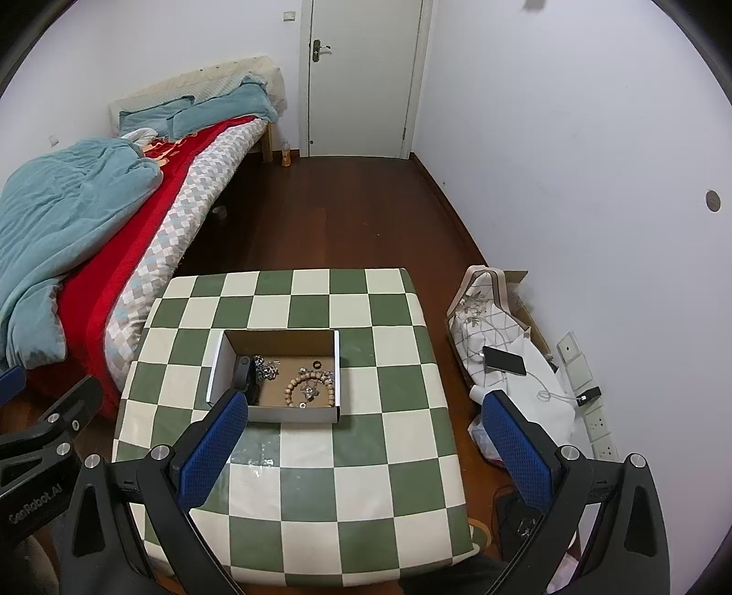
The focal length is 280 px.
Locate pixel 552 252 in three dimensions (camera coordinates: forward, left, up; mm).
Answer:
(788, -642, 198)

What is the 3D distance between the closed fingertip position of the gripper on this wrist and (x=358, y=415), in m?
0.301

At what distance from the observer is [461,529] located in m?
0.295

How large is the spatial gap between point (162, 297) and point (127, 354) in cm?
15.1

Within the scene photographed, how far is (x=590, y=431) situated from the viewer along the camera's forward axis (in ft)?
1.896

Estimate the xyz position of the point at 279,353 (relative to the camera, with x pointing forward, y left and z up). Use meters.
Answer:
(0.448, 0.138, -0.069)

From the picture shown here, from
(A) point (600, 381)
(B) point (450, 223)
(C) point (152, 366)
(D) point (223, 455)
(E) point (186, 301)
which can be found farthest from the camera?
(B) point (450, 223)

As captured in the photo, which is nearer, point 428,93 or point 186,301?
point 186,301

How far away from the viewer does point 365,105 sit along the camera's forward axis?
1.804m

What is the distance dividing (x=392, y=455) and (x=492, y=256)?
3.580ft

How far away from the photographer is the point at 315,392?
1.372 ft

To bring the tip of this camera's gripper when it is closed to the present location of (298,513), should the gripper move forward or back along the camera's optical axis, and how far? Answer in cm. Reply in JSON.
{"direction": "forward", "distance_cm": 17.2}

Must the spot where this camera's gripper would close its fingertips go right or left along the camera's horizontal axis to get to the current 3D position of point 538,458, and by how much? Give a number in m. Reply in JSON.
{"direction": "right", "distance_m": 0.052}

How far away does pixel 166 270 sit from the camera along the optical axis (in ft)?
1.964

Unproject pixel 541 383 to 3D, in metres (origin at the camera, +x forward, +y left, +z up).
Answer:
(0.696, -0.527, -0.214)

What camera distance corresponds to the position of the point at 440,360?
3.265ft

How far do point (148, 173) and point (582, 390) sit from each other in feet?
5.200

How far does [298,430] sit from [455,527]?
0.275 metres

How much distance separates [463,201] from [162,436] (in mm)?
1624

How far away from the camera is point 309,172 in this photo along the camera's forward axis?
1913 millimetres

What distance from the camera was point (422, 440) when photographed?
38.5 centimetres

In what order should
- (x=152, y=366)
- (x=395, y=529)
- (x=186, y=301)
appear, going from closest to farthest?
(x=395, y=529)
(x=152, y=366)
(x=186, y=301)

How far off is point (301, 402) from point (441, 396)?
223 millimetres

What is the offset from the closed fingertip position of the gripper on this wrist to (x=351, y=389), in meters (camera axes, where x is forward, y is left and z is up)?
(0.302, 0.020, -0.086)

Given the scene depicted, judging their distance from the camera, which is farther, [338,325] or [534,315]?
[534,315]

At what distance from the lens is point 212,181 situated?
2.934 ft

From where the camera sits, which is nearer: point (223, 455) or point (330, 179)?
point (223, 455)
